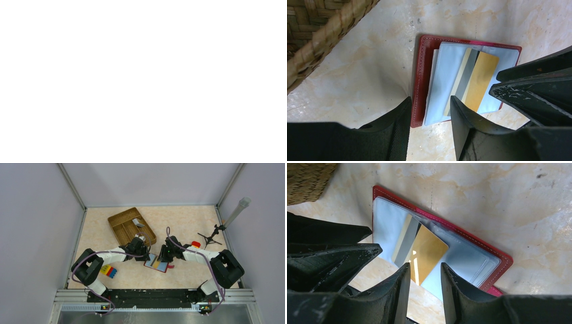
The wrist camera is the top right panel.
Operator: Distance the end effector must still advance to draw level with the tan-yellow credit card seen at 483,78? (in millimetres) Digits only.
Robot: 38
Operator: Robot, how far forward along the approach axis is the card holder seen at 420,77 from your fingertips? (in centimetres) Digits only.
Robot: 1.6
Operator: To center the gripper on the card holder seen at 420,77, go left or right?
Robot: left
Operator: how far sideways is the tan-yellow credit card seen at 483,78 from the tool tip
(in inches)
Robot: right by 2.5
